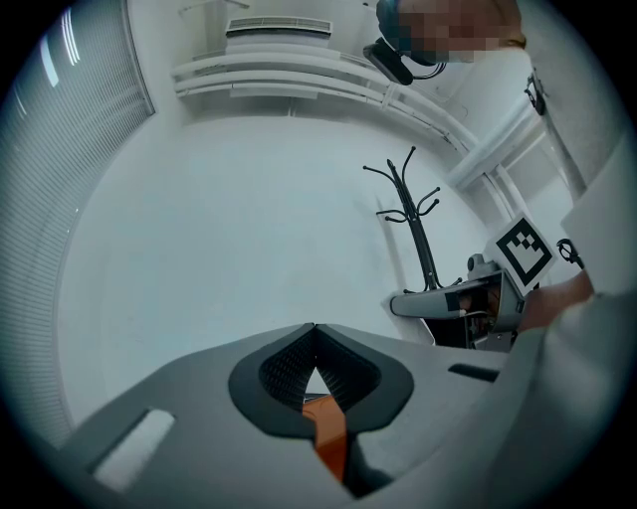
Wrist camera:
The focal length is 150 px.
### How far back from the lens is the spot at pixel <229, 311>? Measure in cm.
~51.4 cm

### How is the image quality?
The image is bright but somewhat soft, with strong fisheye distortion and dark corners.

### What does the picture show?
A fisheye view of a white room with a black coat stand, window blinds, wall pipes, a partly visible person with a blurred face, and a grey and black gripper in the foreground.

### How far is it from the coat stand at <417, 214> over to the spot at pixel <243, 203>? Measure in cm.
~83.7 cm

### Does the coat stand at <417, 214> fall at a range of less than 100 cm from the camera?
yes

